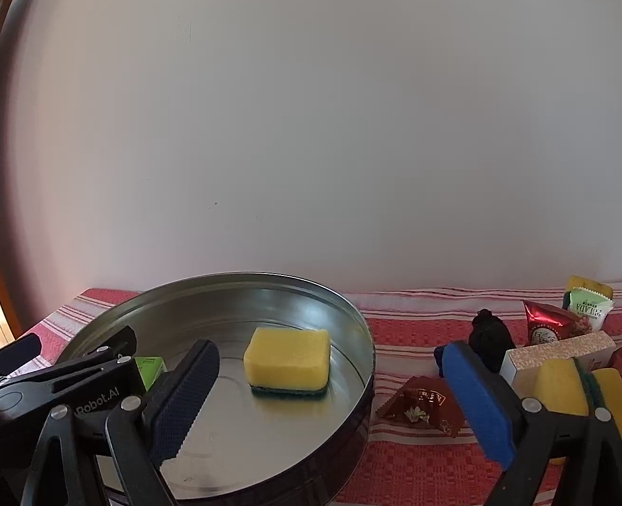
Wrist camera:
Out of the spot at pixel [245, 424] and the spot at pixel [453, 413], the one further from the camera is the spot at pixel [245, 424].
Looking at the spot at pixel [460, 458] and the spot at pixel [356, 210], what sits nearer the lens is the spot at pixel [460, 458].
The z-distance from the camera to the spot at pixel [232, 184] is 14.6 inches.
From the lens, the spot at pixel [504, 92] is about 10.6 inches away.
The estimated depth of the spot at pixel [139, 91] from the camera is 13.6 inches.
Straight-line distance, the spot at pixel [453, 413] to the spot at pixel [504, 92]: 14.4 inches.
